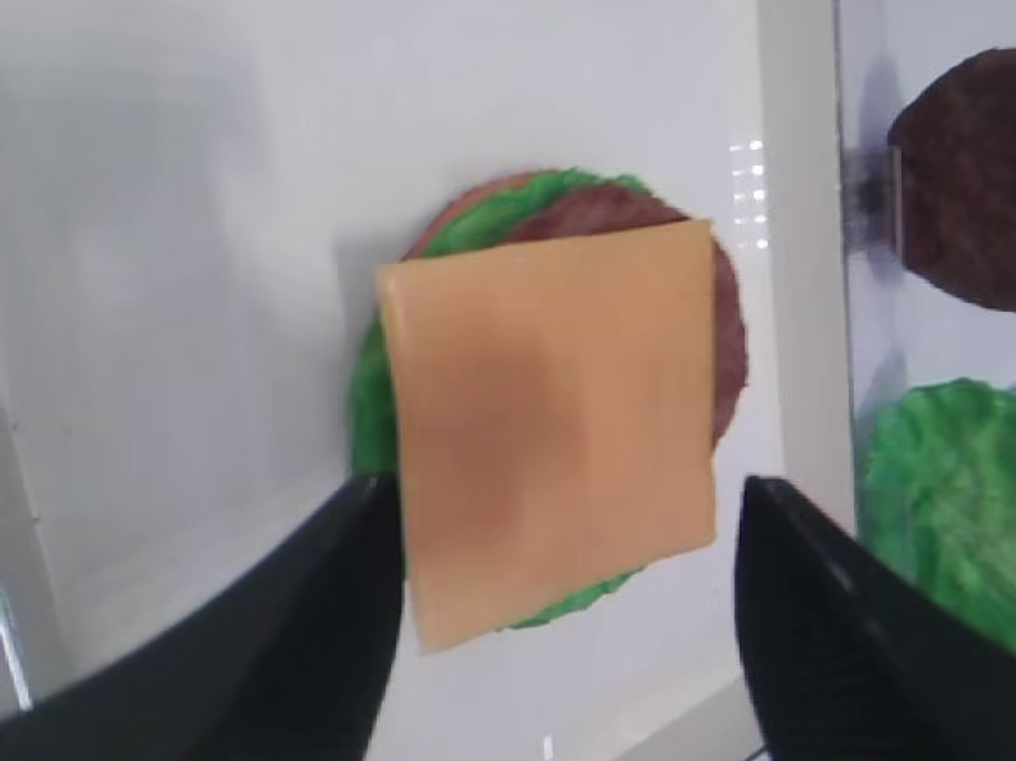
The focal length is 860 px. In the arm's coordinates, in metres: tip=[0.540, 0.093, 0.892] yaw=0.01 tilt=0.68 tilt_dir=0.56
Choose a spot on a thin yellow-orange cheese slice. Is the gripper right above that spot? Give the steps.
Thin yellow-orange cheese slice: pixel (553, 358)
Going straight down, the gripper lands at: (338, 420)
Error right in the picture ≈ 0.039 m
Error up in the picture ≈ 0.014 m
Picture right, in the arm's axes = (cos(yaw), sin(yaw)) = (cos(0.01), sin(0.01)) = (1.000, 0.010)
Picture up, in the arm's axes = (-sin(yaw), cos(yaw)) = (-0.010, 1.000)
Move = error right · picture right + error up · picture up = 0.039 · (1.000, 0.010) + 0.014 · (-0.010, 1.000) = (0.039, 0.014) m
Target = tip + move = (0.540, 0.093) + (0.039, 0.014) = (0.579, 0.107) m
Distance to move = √(0.039² + 0.014²) = 0.041 m
Lined up (within 0.02 m)? 0.041 ≥ 0.02, so no
